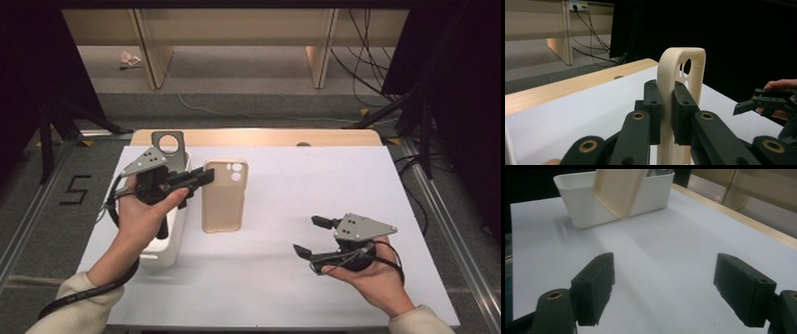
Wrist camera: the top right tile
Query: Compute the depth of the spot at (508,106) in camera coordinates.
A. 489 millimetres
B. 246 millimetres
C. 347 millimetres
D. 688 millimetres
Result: C
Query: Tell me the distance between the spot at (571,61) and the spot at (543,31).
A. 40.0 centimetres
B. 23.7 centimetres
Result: A
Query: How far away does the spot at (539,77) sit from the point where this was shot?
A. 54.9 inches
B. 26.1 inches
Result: A
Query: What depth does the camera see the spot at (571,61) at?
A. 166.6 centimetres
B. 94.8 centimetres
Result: A
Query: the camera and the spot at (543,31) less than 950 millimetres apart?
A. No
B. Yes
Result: A
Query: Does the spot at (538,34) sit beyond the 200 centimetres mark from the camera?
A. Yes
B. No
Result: B
